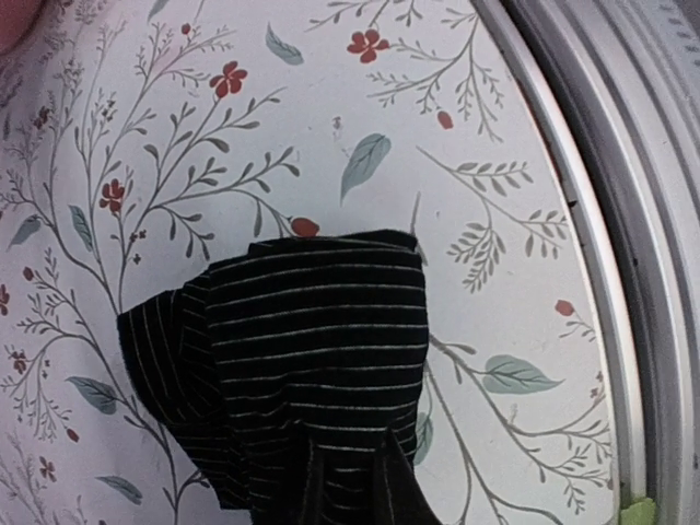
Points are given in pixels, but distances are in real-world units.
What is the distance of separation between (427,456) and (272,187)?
0.12 metres

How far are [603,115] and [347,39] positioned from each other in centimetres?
12.3

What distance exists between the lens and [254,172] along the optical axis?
0.14m

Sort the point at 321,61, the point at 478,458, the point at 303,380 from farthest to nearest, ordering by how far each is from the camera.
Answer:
the point at 321,61 → the point at 478,458 → the point at 303,380

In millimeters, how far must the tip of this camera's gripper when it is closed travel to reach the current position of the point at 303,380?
26

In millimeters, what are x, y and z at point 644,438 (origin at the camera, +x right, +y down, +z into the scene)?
(150, 91, 131)

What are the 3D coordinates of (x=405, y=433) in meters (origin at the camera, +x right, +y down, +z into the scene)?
(0.016, 0.048, 0.093)

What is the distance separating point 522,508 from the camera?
4.56 inches

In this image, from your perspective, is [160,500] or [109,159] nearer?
[160,500]

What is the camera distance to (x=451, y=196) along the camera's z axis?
134 mm

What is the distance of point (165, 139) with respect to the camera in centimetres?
14.5

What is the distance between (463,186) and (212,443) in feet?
0.41

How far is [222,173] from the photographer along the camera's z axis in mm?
141

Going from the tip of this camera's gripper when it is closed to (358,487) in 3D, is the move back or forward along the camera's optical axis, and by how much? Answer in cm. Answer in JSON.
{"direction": "back", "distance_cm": 2.8}

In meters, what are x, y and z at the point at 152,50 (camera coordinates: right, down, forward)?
(-0.100, -0.106, 0.153)

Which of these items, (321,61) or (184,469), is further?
(321,61)

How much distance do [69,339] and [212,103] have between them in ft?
0.41

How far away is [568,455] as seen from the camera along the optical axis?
0.12m

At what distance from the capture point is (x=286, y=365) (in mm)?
88

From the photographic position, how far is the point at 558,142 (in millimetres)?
154

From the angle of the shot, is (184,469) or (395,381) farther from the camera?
(184,469)

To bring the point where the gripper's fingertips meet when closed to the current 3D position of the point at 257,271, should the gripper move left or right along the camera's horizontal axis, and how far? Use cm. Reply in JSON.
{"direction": "left", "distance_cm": 2.3}

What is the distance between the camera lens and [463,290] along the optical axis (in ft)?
0.42

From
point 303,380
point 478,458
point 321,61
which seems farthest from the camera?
point 321,61

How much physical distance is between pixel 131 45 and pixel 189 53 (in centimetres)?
4.3

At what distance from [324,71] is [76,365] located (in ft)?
0.56

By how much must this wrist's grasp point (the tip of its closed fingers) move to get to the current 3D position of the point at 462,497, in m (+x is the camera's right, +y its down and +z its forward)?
(0.044, 0.040, 0.025)
